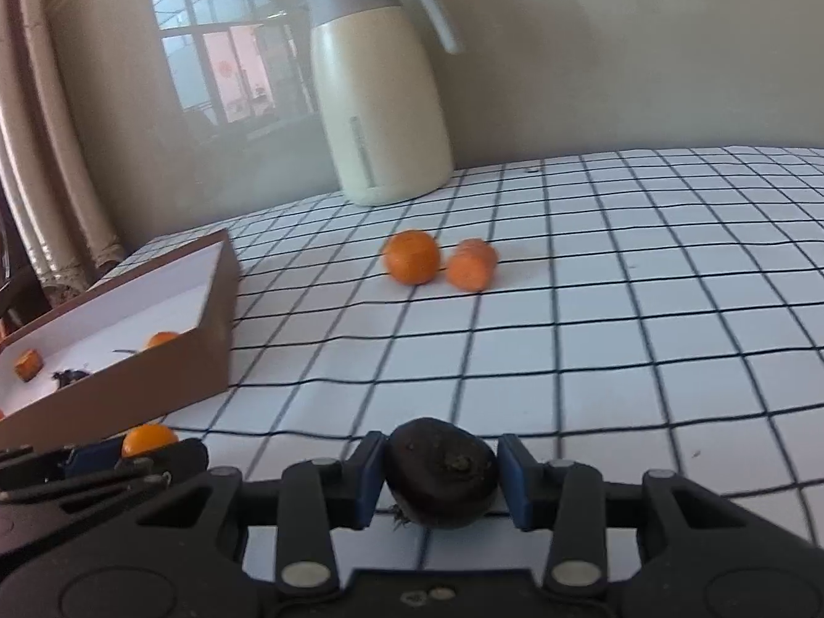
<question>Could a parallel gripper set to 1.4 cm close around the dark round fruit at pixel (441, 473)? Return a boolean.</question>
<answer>false</answer>
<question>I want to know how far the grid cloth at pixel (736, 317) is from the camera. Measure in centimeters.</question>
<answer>Estimated at 21.1 cm.</answer>
